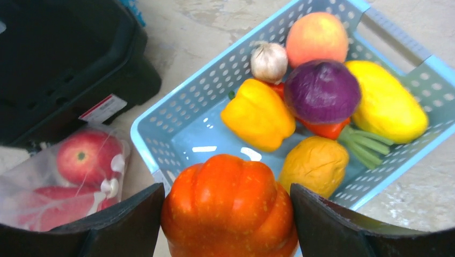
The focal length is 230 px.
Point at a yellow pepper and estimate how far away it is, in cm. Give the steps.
Position in the image: (256, 116)
Edge pixels: (236, 95), (284, 139)
Span in pixels = sqrt((284 - 236)^2 + (139 - 95)^2) = 65 px
Physical span ≈ 7.3 cm
Distance = focal length * physical span / span in pixels = 230 * 7.3 / 65 = 25.8 cm
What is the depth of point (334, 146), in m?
0.244
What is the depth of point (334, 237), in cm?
8.3
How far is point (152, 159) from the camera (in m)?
0.248
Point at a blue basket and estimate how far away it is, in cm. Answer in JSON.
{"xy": [181, 134], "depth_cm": 33.8}
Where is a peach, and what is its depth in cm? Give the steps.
Position in the image: (318, 39)
Edge pixels: (286, 42), (347, 35)
Span in pixels = sqrt((347 - 286)^2 + (42 - 35)^2) = 61 px
Physical span ≈ 6.8 cm
Distance = focal length * physical span / span in pixels = 230 * 6.8 / 61 = 25.6 cm
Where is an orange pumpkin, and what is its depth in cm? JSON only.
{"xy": [228, 211], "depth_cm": 10.3}
